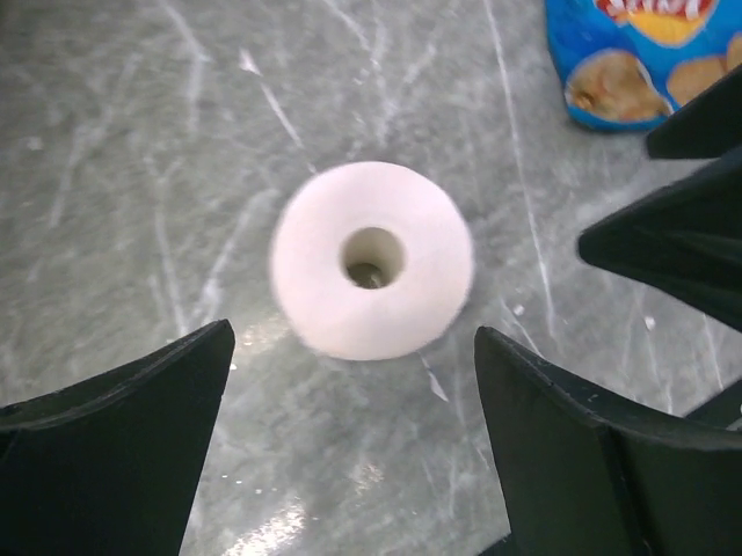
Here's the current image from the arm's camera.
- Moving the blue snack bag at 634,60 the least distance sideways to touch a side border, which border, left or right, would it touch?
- Right.
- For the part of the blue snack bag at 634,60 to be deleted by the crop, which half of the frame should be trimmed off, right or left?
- Right.
